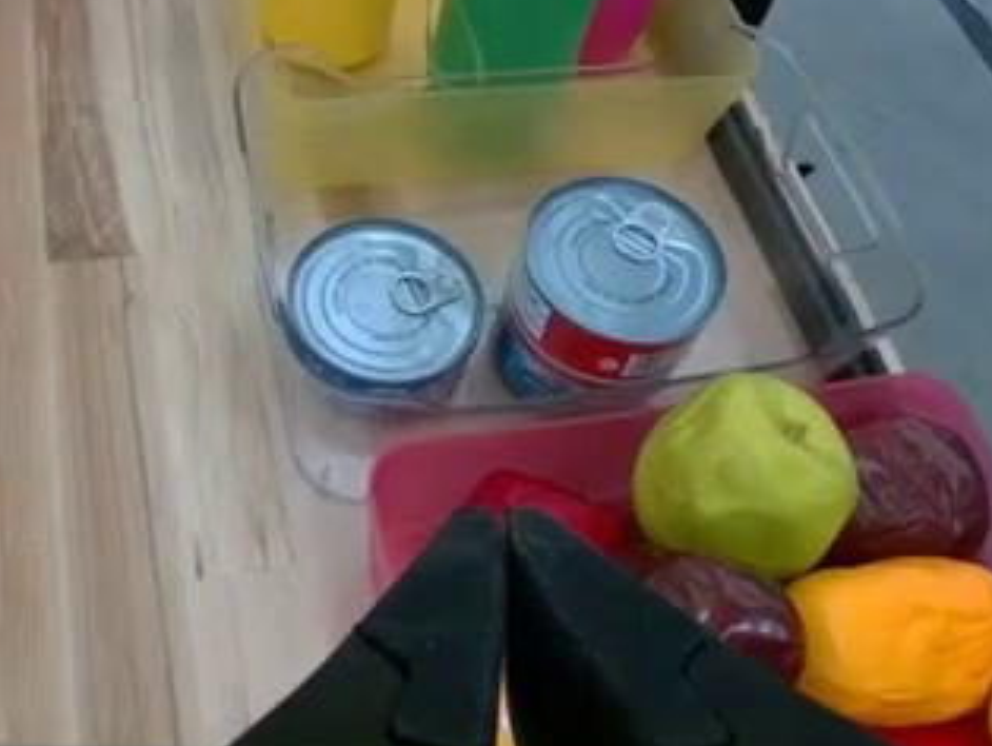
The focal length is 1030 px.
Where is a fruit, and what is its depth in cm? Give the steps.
Position in the image: (740, 472)
Opposite edges: (645, 441), (855, 500)
Size in pixels = √((855 − 645)² + (500 − 441)²) = 218 px
Actual size ≈ 7.2 cm
Depth = focal length × actual size ÷ size in pixels = 1030 × 7.2 ÷ 218 = 34.0 cm
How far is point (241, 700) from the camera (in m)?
0.385
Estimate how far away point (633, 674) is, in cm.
6.8
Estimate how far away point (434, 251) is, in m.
0.463
